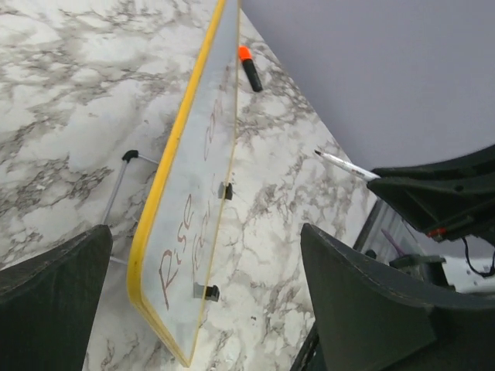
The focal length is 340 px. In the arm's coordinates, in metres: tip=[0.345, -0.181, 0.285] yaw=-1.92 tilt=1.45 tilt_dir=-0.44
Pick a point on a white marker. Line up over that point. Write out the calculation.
White marker: at (344, 165)
Going straight down, the gripper lands at: (159, 261)
Gap right in the picture ≈ 0.204 m
Gap up in the picture ≈ 0.146 m
Picture right, in the arm's axes = (cos(yaw), sin(yaw)) = (cos(-1.92), sin(-1.92)) = (-0.342, -0.940)
Picture up, in the arm's axes = (-sin(yaw), cos(yaw)) = (0.940, -0.342)
Move = gap right × picture right + gap up × picture up = 0.204 × (-0.342, -0.940) + 0.146 × (0.940, -0.342) = (0.067, -0.242) m
Goal = tip + move = (0.345, -0.181) + (0.067, -0.242) = (0.412, -0.423) m
Distance to move = √(0.067² + (-0.242)²) = 0.251 m
Already lined up (within 0.02 m)? 0.251 ≥ 0.02, so no
